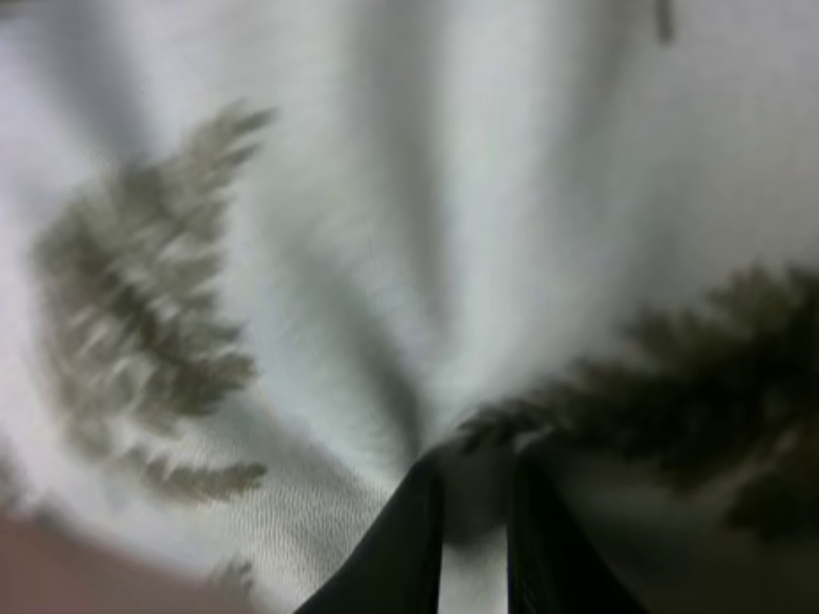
The fingertips would draw even with the clothes at (497, 243) after a forward move of 0.8 centimeters.
The in-plane displacement between the gripper axis and the clothes at (497, 243) amounts to 0.4 centimeters to the right and 4.3 centimeters up.
